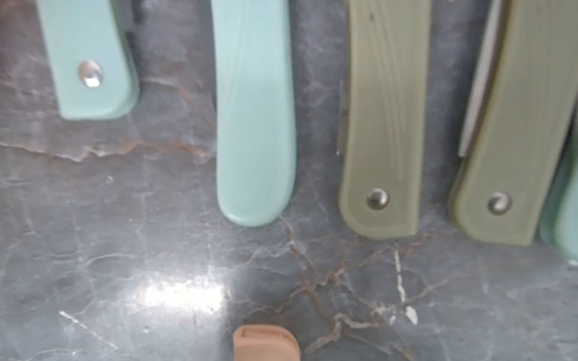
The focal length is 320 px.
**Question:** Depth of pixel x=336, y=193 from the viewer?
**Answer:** 100mm.

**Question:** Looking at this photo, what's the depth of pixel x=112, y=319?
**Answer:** 110mm.

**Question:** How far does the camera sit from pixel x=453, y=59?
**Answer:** 91mm.

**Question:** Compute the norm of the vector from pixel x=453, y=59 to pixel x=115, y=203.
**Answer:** 110mm.

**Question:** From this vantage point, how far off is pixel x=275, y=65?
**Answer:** 88mm.

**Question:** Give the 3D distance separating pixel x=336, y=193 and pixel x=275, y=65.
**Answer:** 39mm.

